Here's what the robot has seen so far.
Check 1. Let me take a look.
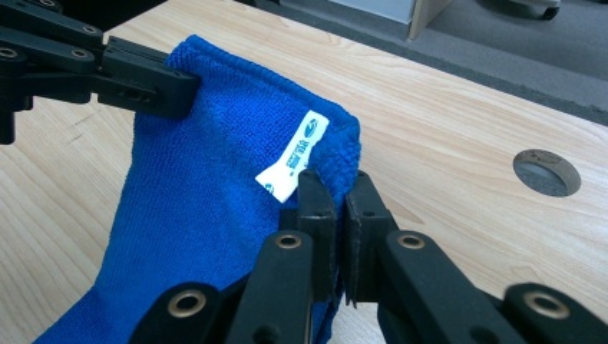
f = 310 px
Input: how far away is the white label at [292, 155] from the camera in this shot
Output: 0.104 m
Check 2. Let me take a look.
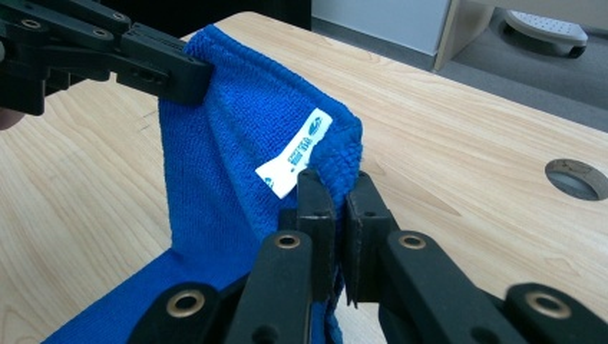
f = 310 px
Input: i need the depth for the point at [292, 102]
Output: 0.112 m
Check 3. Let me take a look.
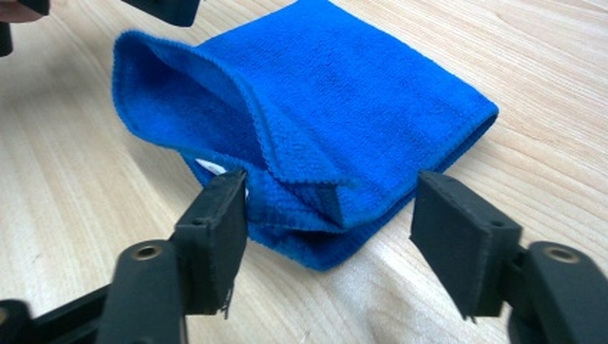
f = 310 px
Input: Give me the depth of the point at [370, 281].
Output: 0.133 m
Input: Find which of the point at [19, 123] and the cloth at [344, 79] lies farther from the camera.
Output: the point at [19, 123]
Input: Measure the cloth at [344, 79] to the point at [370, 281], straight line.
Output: 0.105 m
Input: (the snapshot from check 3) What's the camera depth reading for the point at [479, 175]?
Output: 0.158 m
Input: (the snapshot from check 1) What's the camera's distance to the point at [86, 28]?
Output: 0.136 m
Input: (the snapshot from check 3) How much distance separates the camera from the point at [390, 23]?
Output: 0.236 m
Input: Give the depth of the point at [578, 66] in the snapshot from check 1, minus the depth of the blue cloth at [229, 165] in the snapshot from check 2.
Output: 1.083 m
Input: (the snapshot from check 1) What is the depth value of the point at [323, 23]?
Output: 1.536 m
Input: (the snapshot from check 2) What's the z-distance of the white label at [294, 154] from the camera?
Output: 0.101 m
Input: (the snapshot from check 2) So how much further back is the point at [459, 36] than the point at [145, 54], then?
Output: 1.305 m
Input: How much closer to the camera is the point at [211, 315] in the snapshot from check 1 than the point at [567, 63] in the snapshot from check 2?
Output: 1.359 m
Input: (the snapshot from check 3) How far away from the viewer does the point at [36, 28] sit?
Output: 0.272 m
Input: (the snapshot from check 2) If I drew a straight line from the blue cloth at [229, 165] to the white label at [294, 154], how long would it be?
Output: 0.039 m
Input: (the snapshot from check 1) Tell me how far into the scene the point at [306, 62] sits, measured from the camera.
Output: 0.370 m
